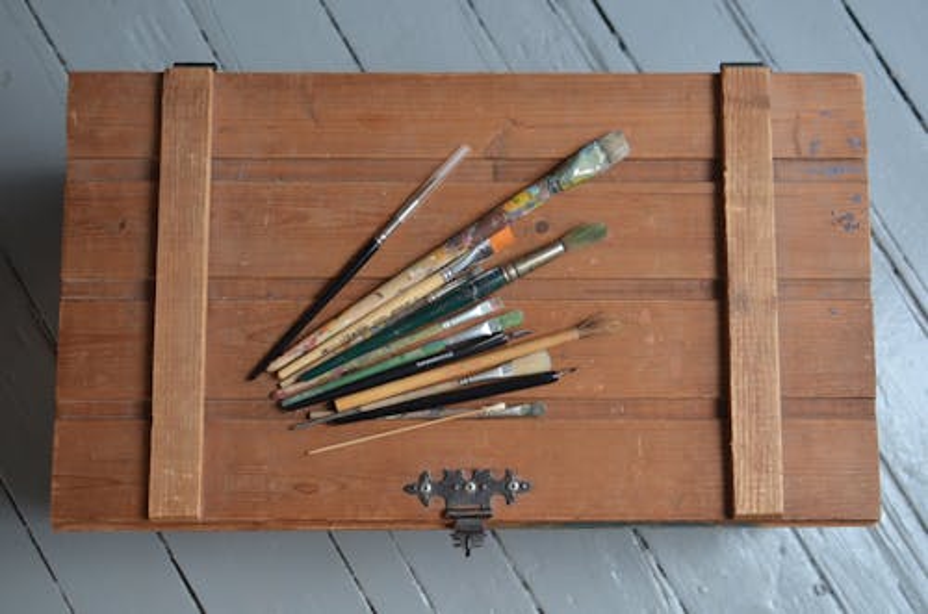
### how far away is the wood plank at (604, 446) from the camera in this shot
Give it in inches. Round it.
I'd say 46 inches.

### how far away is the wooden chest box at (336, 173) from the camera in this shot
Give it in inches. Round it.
I'd say 47 inches.

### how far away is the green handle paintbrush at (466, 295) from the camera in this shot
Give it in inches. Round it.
I'd say 46 inches.

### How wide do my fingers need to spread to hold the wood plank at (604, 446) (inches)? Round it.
About 3 inches across.

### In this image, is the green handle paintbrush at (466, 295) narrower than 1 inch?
yes

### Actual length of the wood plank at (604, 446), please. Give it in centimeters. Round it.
58 centimeters end to end.

